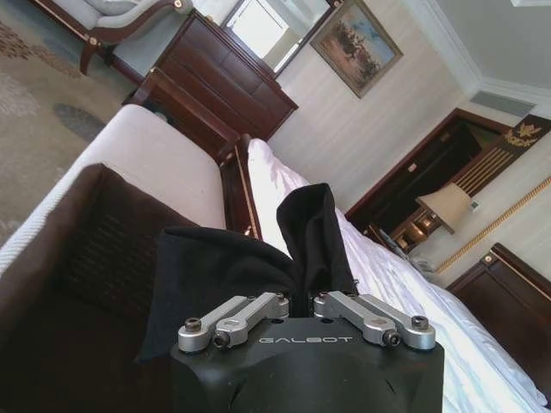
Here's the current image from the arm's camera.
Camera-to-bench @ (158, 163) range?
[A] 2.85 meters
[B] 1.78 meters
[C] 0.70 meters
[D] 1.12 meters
[D] 1.12 meters
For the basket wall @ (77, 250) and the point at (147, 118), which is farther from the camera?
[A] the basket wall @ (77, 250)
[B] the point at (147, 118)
[B] the point at (147, 118)
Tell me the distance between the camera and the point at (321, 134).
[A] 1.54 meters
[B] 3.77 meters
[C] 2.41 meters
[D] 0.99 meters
[B] 3.77 meters
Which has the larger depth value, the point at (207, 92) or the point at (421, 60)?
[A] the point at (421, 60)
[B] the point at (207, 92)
[A] the point at (421, 60)
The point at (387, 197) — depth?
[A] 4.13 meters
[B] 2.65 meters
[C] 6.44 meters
[A] 4.13 meters
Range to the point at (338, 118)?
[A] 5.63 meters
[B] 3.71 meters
[B] 3.71 meters
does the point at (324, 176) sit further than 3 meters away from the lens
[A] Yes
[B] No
[A] Yes
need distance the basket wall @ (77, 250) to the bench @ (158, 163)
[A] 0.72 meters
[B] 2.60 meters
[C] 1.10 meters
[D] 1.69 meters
[A] 0.72 meters
